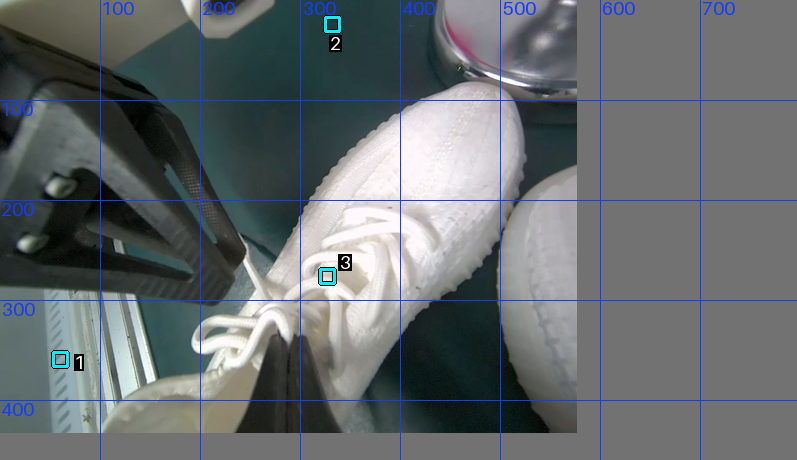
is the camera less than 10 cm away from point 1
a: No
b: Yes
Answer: a: No
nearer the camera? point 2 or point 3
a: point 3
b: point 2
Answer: a: point 3
